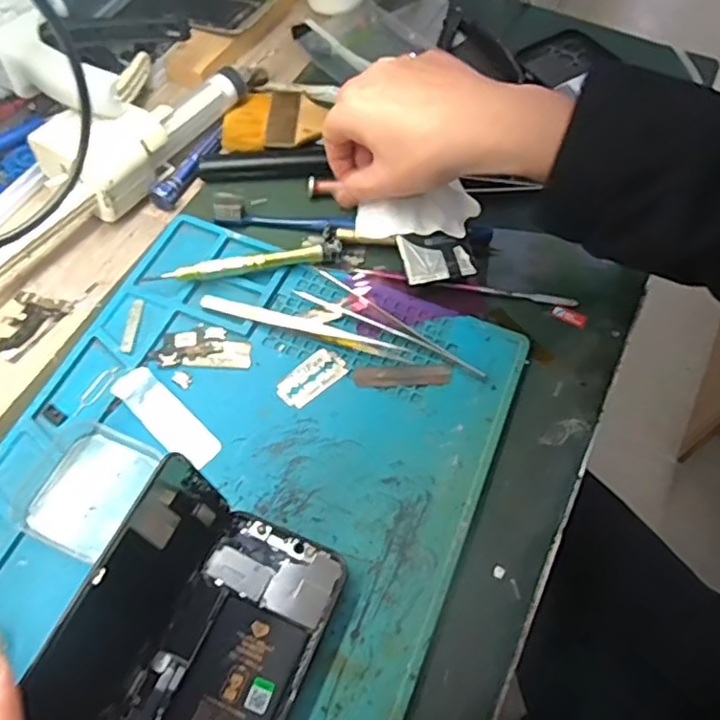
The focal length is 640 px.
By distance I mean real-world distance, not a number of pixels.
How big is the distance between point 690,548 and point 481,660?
0.98m

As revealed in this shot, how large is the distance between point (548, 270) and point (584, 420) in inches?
4.19

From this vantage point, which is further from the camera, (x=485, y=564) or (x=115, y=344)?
(x=115, y=344)

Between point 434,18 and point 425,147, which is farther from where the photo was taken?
point 434,18

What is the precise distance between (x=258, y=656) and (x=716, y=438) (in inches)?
43.85

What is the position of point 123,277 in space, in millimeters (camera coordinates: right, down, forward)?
(-151, -53, 408)

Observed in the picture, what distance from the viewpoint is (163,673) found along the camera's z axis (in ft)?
0.94

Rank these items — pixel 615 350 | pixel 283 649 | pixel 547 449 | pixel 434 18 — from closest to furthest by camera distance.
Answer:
pixel 283 649, pixel 547 449, pixel 615 350, pixel 434 18

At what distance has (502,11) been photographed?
56.8 cm

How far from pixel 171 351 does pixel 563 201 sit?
0.783ft

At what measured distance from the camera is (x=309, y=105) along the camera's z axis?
481mm

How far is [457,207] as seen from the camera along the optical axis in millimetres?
418

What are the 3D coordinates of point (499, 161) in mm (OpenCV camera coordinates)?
(74, -105, 339)

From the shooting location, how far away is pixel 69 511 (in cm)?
32.4

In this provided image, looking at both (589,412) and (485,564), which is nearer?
(485,564)

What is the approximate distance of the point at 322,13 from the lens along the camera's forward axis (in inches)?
21.83

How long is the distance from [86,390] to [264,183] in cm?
18.5

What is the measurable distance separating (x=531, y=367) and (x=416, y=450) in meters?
0.09

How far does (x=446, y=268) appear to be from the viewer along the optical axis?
1.302 feet

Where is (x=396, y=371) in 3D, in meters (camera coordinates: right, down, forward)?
(0.022, 0.006, 0.374)

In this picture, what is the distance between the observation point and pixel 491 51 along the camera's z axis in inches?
20.43

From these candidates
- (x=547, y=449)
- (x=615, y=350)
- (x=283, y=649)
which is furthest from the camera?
(x=615, y=350)

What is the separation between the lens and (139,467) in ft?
1.11
